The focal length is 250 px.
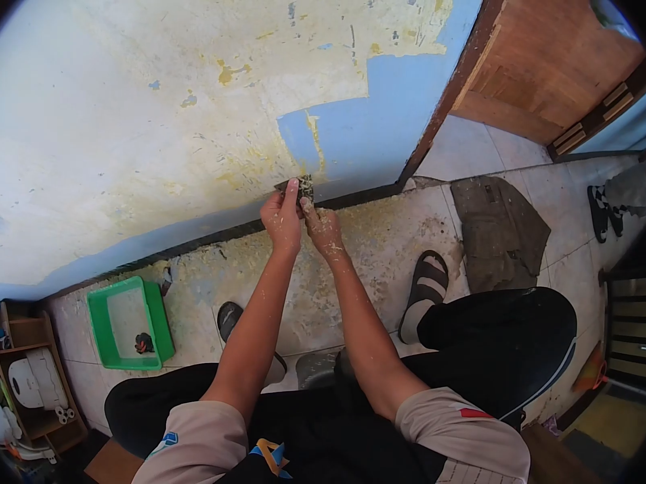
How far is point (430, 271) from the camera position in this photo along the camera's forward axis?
24.80 inches

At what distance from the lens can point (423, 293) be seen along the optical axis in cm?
61.8

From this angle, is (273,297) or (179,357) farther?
(179,357)

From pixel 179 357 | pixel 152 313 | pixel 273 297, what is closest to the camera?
pixel 273 297

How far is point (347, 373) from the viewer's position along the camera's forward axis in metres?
0.462

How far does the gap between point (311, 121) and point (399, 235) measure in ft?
1.640

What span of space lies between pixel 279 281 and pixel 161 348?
20.68 inches

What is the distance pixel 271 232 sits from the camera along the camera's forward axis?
1.462ft

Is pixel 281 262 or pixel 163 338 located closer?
pixel 281 262

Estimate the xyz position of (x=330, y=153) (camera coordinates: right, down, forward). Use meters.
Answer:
(0.012, -0.145, 0.391)

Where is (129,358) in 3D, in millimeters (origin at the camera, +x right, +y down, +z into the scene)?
(-778, 471, 690)

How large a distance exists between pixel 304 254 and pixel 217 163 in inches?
17.12

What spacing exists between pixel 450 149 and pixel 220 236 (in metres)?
0.797

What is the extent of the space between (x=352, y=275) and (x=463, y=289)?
42.9cm

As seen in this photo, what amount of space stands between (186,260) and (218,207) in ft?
1.232

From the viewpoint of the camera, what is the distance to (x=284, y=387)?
662 millimetres

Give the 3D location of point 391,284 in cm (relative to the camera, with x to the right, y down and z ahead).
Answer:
(19.7, 12.3, 69.0)

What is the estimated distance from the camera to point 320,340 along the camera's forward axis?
67.8 centimetres

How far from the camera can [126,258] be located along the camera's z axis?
23.59 inches

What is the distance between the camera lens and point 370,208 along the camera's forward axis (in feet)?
2.373

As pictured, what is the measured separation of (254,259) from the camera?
0.719 m

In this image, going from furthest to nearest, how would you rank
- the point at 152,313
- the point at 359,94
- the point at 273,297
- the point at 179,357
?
the point at 179,357 > the point at 152,313 > the point at 273,297 > the point at 359,94
